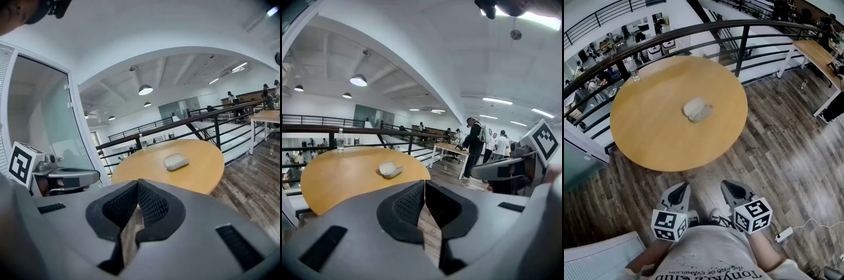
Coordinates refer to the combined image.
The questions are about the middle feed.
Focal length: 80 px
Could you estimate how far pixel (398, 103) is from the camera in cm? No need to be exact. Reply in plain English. Measured from the camera, pixel (398, 103) is 677 cm away.
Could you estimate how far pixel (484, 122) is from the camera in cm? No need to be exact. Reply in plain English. Measured from the camera, pixel (484, 122) is 491 cm away.
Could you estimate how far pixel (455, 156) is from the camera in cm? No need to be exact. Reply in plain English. Measured from the camera, pixel (455, 156) is 363 cm away.
